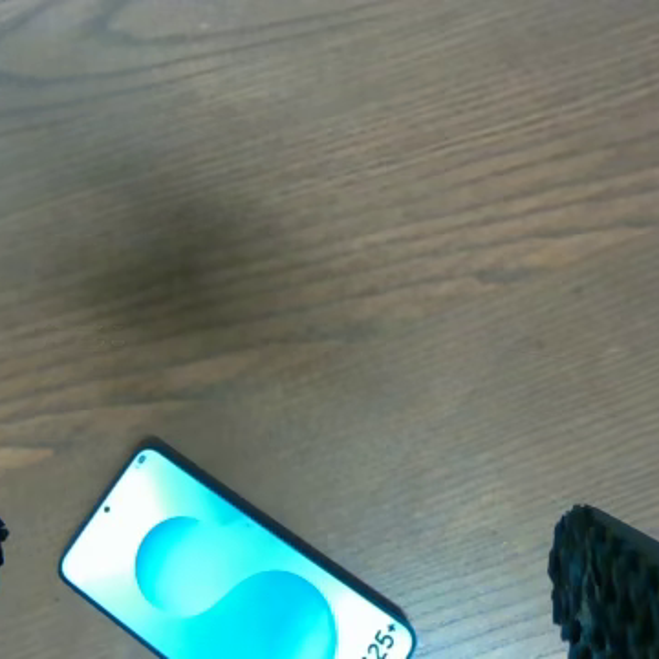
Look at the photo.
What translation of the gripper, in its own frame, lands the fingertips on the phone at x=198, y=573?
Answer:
Left by 3.4 cm, down by 15.1 cm, forward by 12.7 cm.
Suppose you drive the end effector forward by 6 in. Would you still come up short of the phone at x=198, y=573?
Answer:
No.
